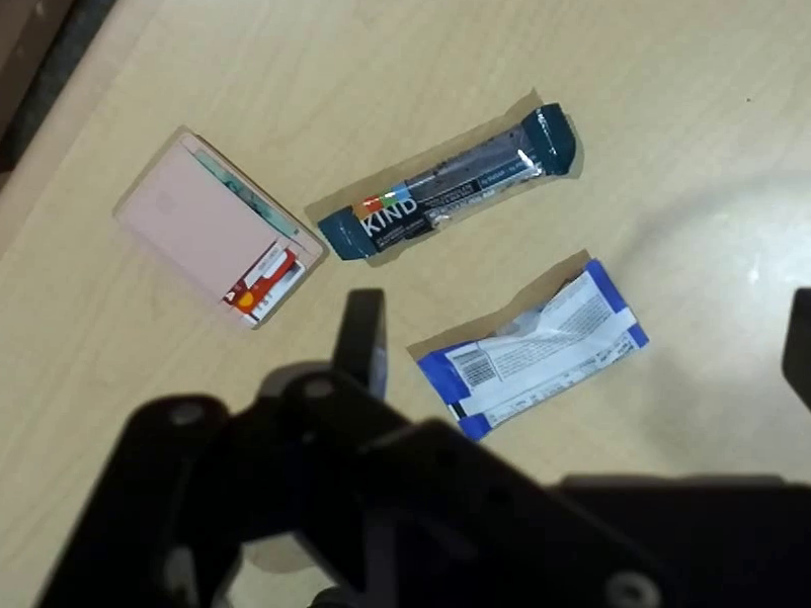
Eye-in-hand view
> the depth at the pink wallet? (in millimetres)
Roughly 463 millimetres.
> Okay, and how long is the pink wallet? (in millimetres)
Roughly 117 millimetres.
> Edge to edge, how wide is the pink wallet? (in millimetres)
Roughly 75 millimetres.
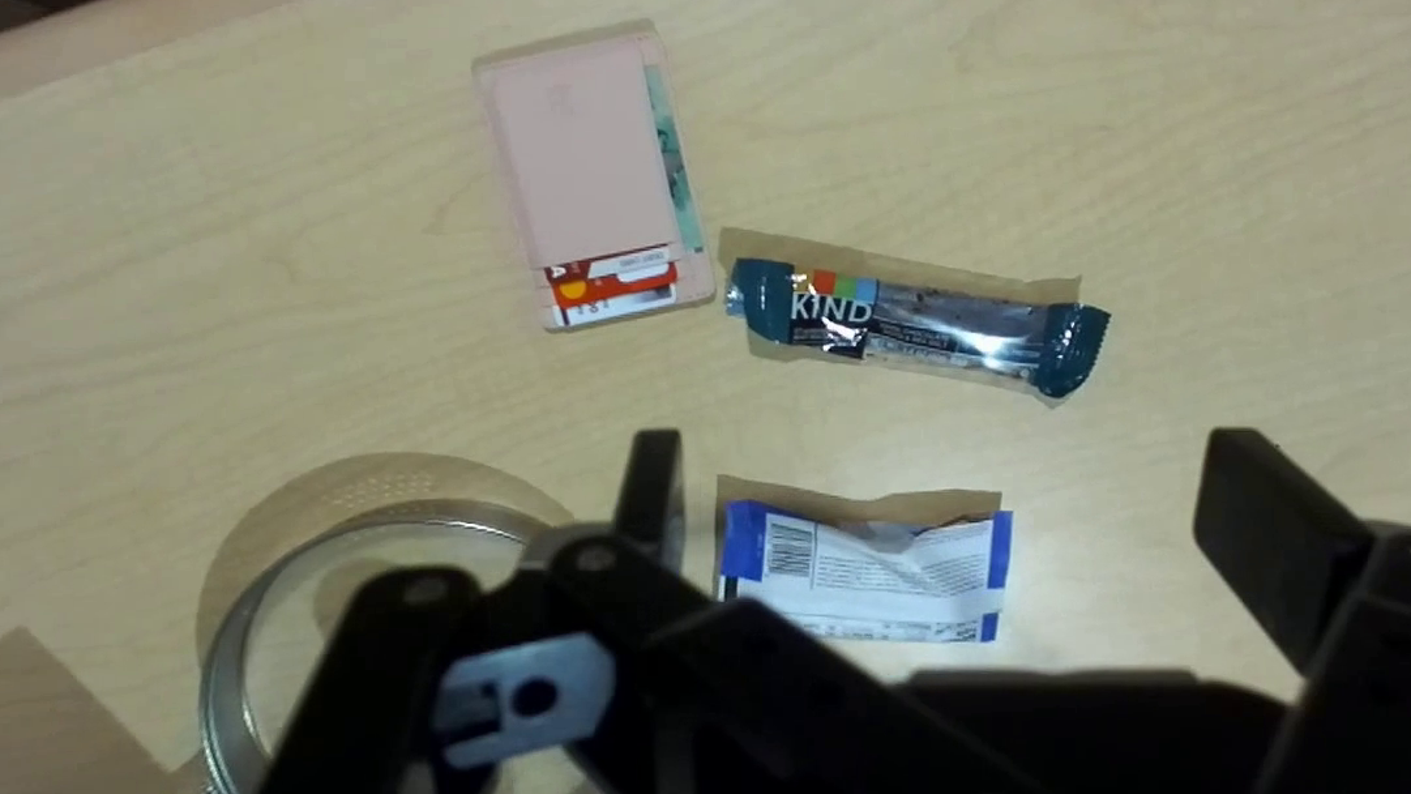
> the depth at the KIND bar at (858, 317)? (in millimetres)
Roughly 416 millimetres.
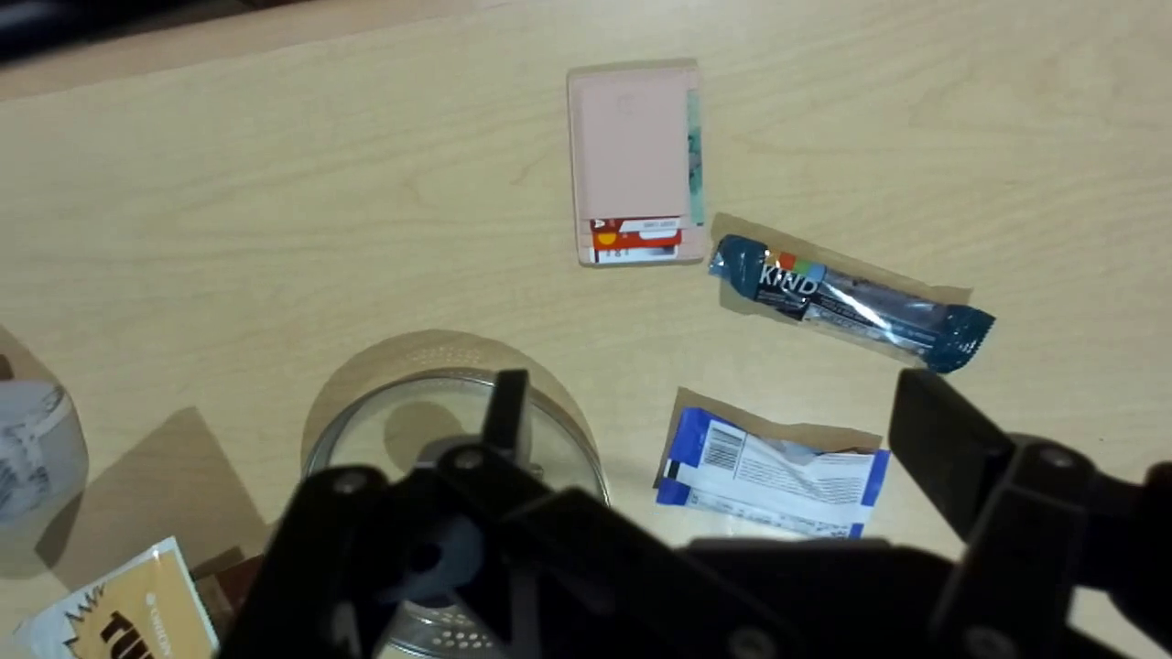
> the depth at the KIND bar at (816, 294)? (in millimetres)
Roughly 402 millimetres.
